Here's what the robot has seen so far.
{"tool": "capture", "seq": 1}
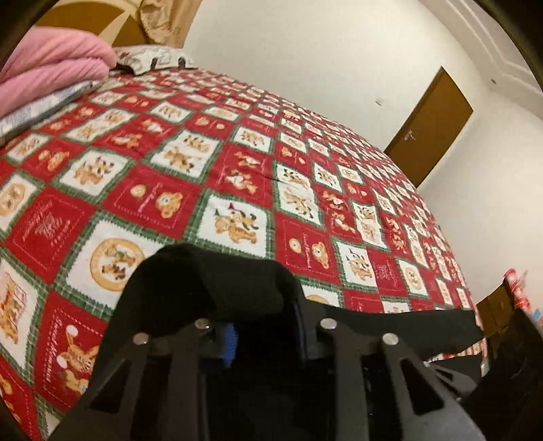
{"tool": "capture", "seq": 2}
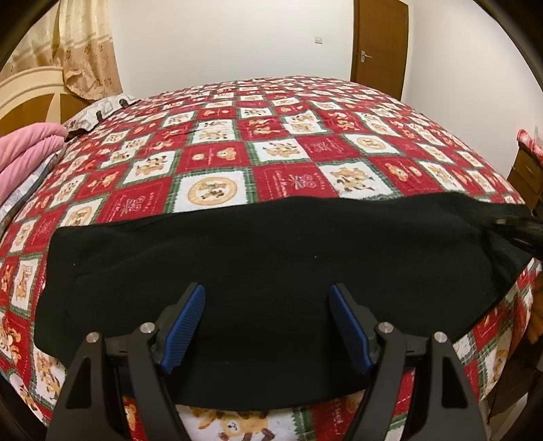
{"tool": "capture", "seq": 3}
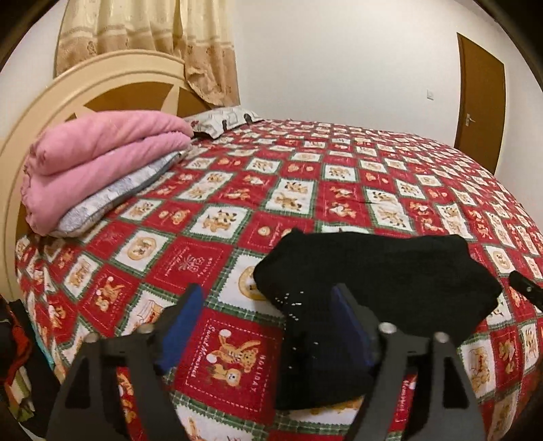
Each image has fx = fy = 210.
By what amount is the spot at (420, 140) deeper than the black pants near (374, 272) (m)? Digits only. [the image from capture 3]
0.798

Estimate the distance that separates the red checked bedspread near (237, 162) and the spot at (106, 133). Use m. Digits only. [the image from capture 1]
0.234

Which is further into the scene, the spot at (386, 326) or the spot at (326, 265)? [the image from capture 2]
spot at (326, 265)

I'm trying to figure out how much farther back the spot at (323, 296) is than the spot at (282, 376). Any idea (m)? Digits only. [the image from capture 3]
0.036

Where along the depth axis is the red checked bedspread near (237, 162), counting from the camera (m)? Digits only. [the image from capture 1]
0.327

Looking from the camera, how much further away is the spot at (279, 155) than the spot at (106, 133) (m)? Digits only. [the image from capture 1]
0.178

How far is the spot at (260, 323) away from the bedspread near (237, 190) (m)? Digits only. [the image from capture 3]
0.291

